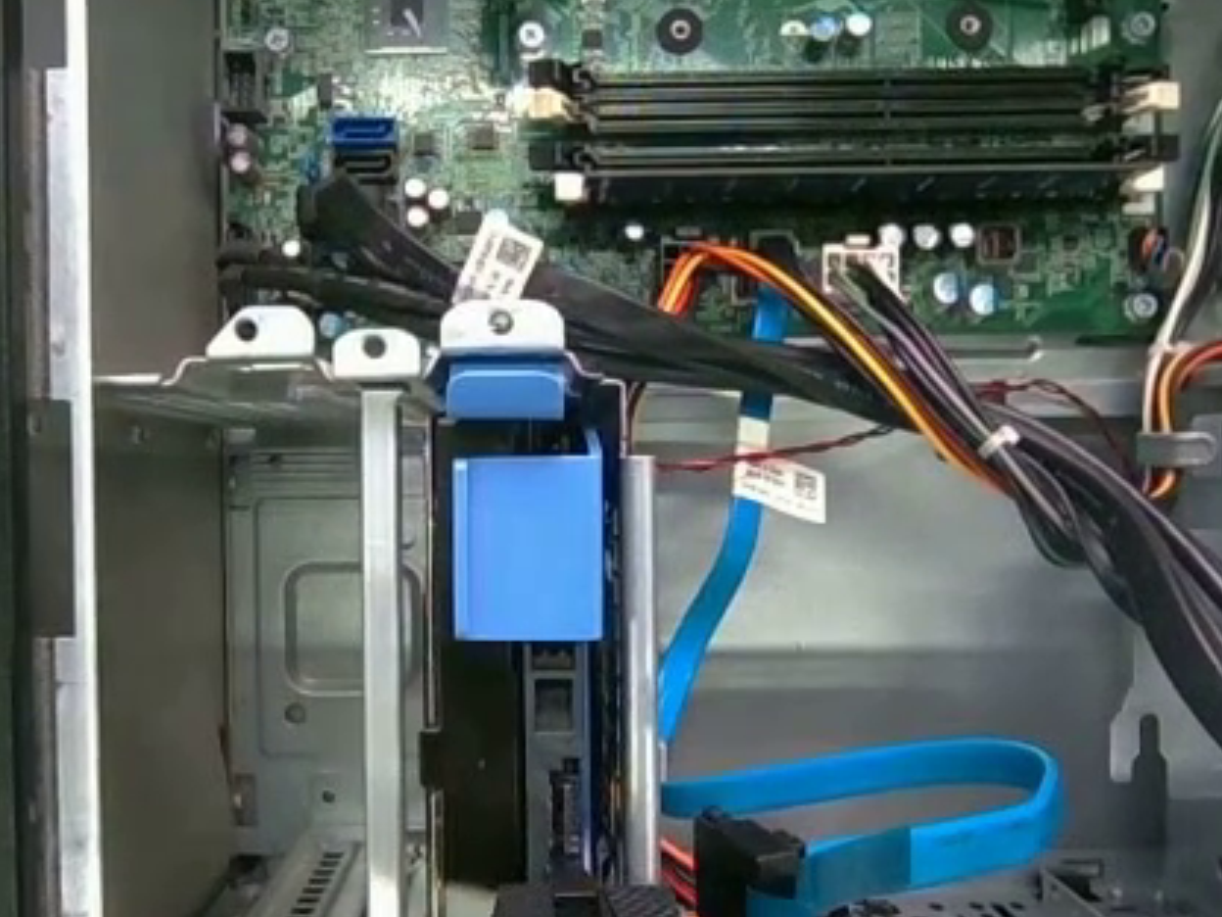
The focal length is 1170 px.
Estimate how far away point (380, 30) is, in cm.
30.5
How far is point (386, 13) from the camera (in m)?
0.306
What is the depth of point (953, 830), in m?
0.181
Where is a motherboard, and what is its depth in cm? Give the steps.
Location: (638, 13)
Edge pixels: (224, 55), (1164, 55)
Size in the image = 1164 − 224 = 940 px
Actual size ≈ 24.4 cm
Distance from the camera = focal length × actual size ÷ size in the image = 1170 × 24.4 ÷ 940 = 30.4 cm
